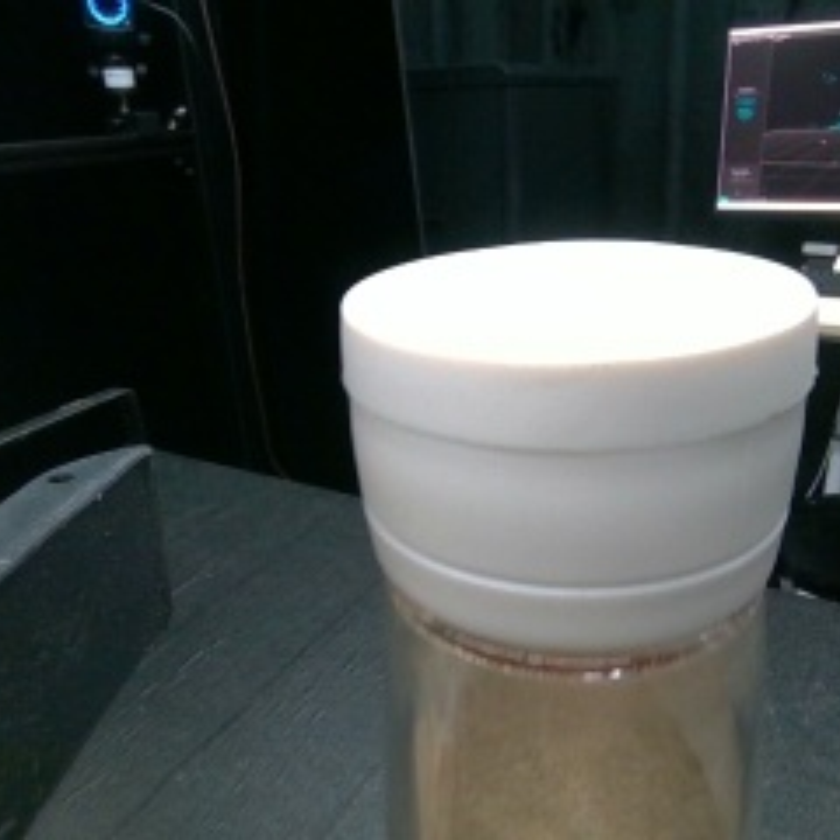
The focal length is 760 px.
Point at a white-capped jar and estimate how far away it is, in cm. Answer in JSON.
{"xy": [579, 376], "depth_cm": 6.7}
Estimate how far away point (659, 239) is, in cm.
224.5
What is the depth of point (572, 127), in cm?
191.3
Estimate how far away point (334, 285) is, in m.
1.236
